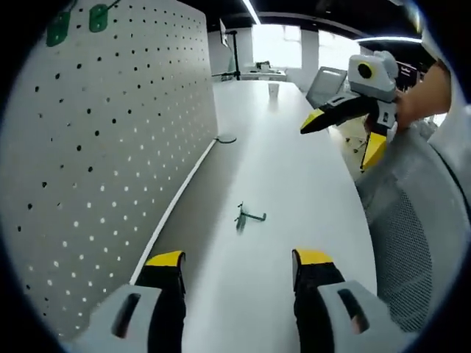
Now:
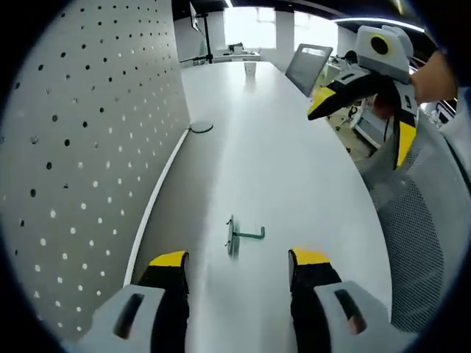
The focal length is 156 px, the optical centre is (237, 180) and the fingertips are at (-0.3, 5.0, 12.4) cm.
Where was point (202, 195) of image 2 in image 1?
[220, 195]
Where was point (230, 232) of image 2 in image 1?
[239, 211]
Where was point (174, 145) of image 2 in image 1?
[203, 150]
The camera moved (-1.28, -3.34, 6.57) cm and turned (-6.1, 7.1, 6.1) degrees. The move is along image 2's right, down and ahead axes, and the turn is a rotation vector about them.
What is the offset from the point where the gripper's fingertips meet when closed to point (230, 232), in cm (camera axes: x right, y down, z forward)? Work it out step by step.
Match in image 1: (239, 211)
Lens distortion: small
Without the rotation = (239, 211) rotated by (6.1, -7.1, -6.1) degrees = (222, 195)
Shift in y = 195 - 232 = -37 px
Pixels from centre = 195 - 180 = 15 px
Depth = (focal length * move down - pixels from centre * move ahead) / shift = (156 * (-3.34) - 15 * 6.57) / (-37) = (-521.04 - 98.55) / (-37) = -619.59 / (-37) = 16.7 cm
Right of the camera ~ -0.9 cm
Down from the camera ~ 5.9 cm
From the fingertips = (right, down, depth) - fingertips = (-0.9, 5.9, 16.7) - (-0.3, 5.0, 12.4) = (-0.6, 0.9, 4.3) cm
Would the fingertips close on that exact spot? no
